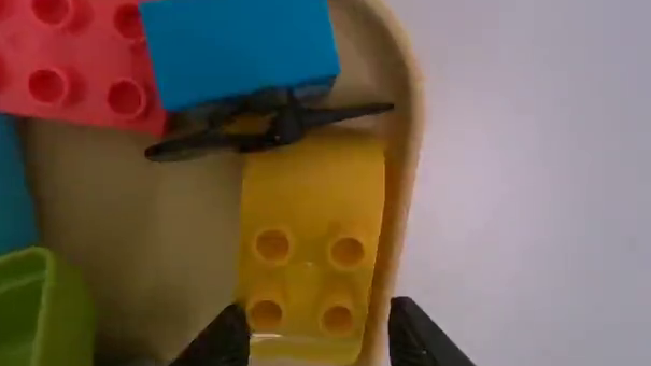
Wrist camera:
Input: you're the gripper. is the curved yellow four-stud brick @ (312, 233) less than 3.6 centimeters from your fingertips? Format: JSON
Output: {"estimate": true}
